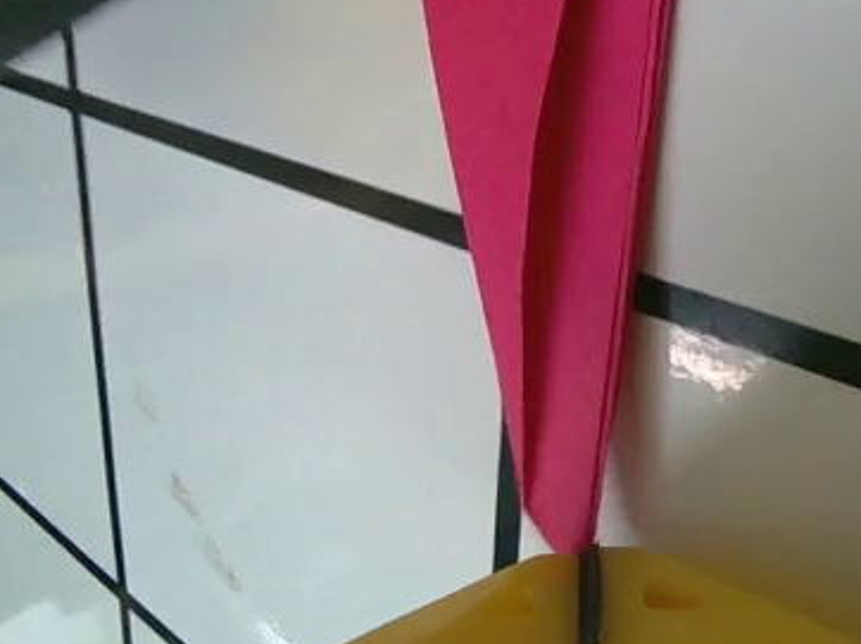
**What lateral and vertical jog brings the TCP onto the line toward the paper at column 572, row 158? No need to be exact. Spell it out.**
Left by zero centimetres; up by four centimetres

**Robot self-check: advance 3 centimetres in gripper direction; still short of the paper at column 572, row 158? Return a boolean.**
False

